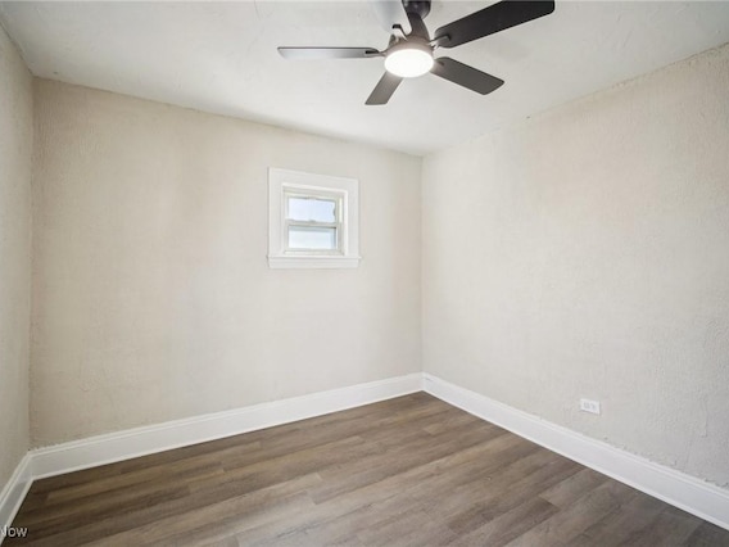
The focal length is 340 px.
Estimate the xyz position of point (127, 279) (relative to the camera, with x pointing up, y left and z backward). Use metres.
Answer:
(-0.04, 1.71, -2.46)

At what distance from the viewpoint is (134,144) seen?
8.10 ft

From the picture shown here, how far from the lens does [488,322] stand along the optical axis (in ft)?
10.1

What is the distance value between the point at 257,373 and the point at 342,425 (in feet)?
2.83

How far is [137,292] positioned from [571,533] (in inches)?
121

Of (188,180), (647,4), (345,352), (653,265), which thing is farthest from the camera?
(345,352)

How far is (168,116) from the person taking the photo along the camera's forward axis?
2.58m

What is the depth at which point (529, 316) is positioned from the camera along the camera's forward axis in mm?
2759

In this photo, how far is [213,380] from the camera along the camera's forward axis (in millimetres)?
2734

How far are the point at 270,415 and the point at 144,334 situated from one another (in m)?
1.20

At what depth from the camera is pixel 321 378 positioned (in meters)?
3.21

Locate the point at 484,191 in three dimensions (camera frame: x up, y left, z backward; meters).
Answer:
(0.75, -1.11, -3.12)

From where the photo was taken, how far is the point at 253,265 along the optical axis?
9.52ft

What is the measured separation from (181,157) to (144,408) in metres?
1.91

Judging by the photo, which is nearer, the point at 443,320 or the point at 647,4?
the point at 647,4

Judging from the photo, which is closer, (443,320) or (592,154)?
(592,154)

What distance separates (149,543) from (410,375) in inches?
102

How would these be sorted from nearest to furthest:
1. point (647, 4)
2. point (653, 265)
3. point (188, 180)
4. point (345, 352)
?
point (647, 4), point (653, 265), point (188, 180), point (345, 352)

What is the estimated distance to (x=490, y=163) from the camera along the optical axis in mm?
3055

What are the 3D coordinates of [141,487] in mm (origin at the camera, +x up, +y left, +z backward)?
(-1329, 1383, -2113)

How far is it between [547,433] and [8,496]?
3375mm

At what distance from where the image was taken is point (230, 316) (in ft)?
9.21
